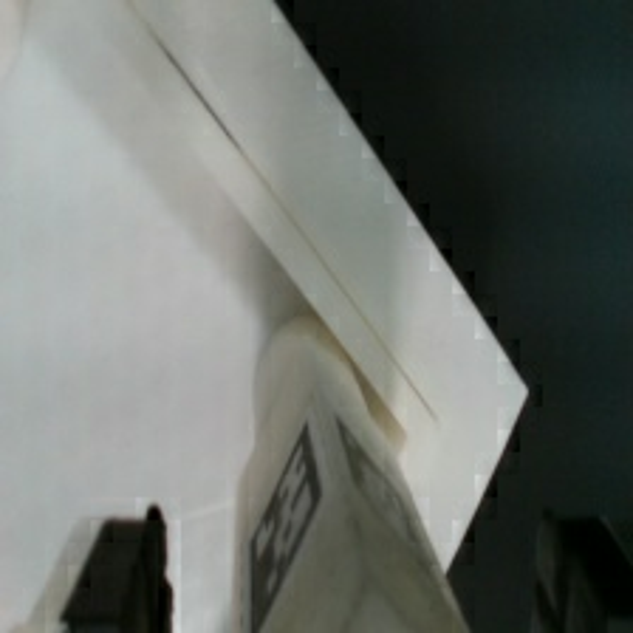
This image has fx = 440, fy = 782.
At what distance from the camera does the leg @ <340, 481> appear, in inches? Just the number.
3.0
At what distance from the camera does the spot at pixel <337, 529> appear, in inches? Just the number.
2.7
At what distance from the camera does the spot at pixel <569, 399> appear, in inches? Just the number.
6.5
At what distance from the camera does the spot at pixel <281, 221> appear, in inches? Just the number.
4.4
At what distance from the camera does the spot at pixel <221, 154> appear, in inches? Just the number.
4.2
